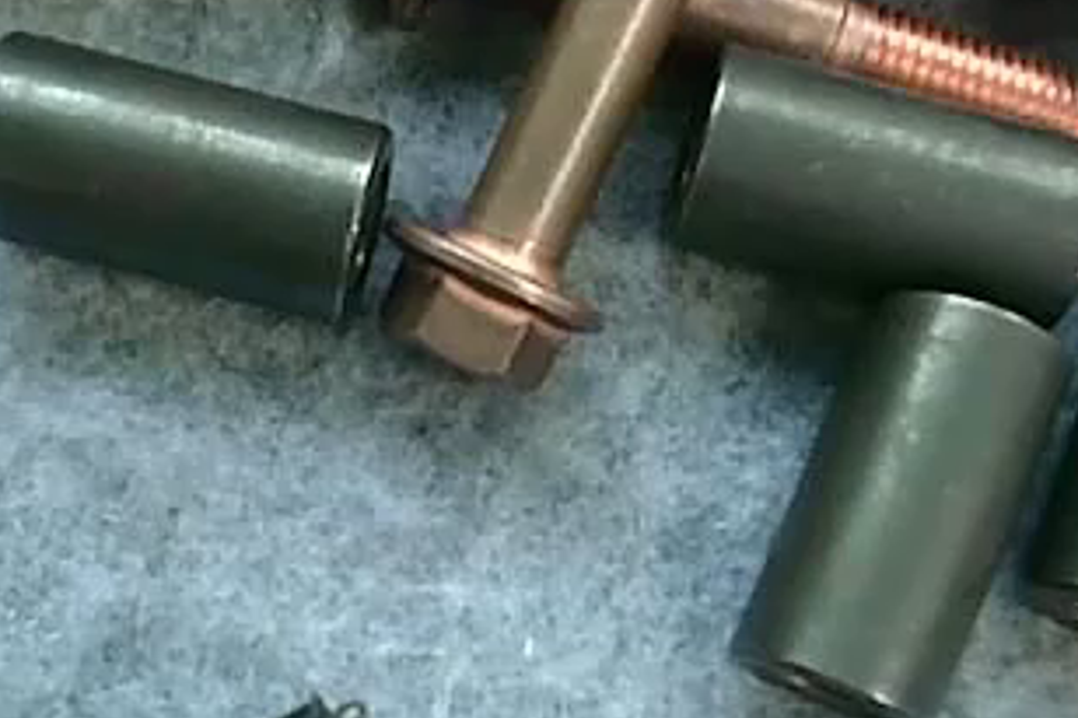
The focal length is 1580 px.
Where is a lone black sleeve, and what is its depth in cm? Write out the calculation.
Position in the image: (176, 180)
Edges: (146, 275), (196, 78)
Size in the image = sqrt((196 - 146)**2 + (275 - 78)**2) = 203 px
Physical size ~ 1.7 cm
Distance from the camera = focal length * physical size / size in the image = 1580 * 1.7 / 203 = 13.2 cm
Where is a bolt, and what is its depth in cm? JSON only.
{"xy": [614, 15], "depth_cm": 12.8}
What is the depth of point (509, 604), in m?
0.14
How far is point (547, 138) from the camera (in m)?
0.13
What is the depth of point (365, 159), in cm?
12.8
